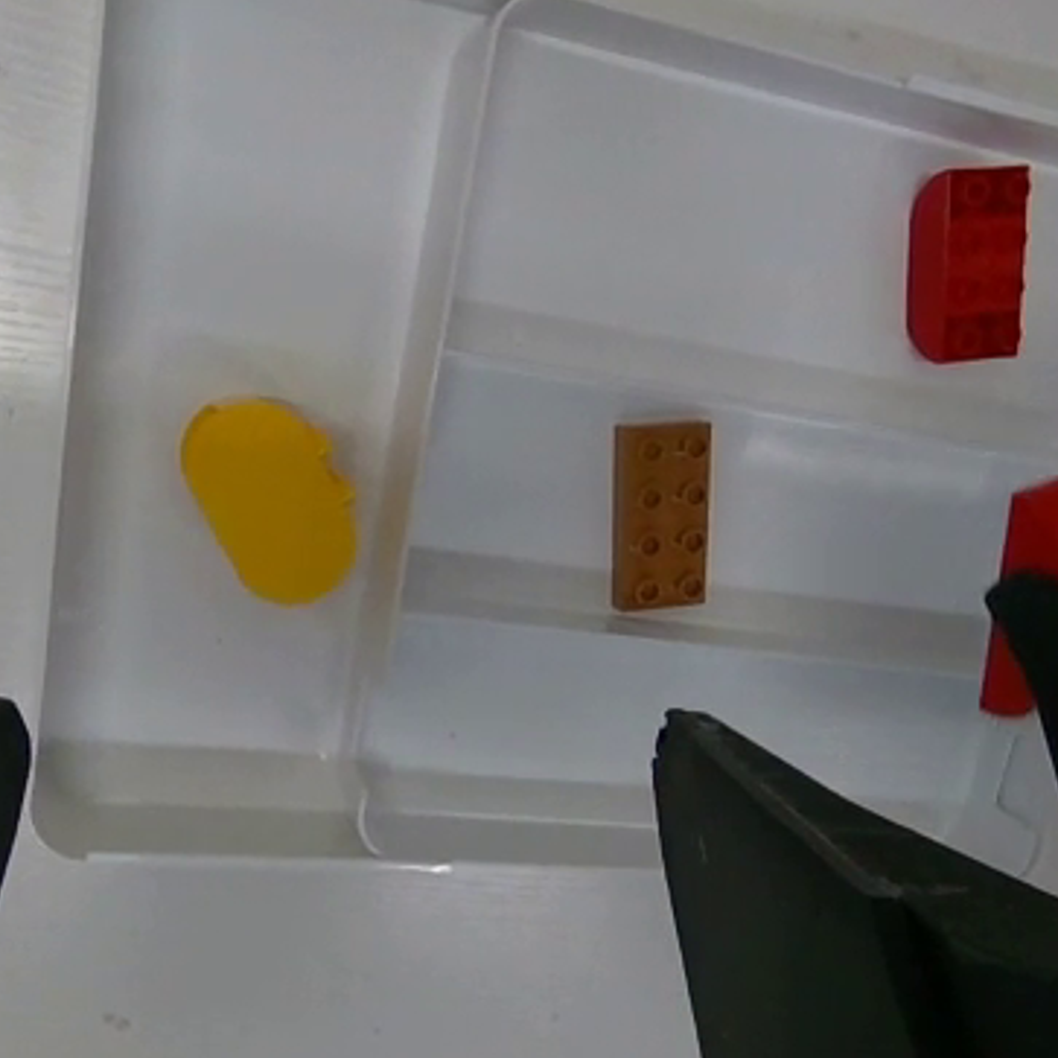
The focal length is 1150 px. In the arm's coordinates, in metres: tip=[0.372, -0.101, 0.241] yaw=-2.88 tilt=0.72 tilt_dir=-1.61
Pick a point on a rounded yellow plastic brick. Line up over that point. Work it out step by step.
Rounded yellow plastic brick: pixel (272, 496)
Where the gripper would land: (180, 519)
Gap right in the picture ≈ 0.024 m
Gap up in the picture ≈ 0.009 m
Picture right, in the arm's axes = (cos(yaw), sin(yaw)) = (cos(-2.88), sin(-2.88)) = (-0.966, -0.259)
Picture up, in the arm's axes = (-sin(yaw), cos(yaw)) = (0.259, -0.966)
Move = gap right × picture right + gap up × picture up = 0.024 × (-0.966, -0.259) + 0.009 × (0.259, -0.966) = (-0.021, -0.015) m
Goal = tip + move = (0.372, -0.101) + (-0.021, -0.015) = (0.351, -0.116) m
Length of the move = √((-0.021)² + (-0.015)²) = 0.026 m
Already lined up (within 0.02 m)? 0.026 ≥ 0.02, so no
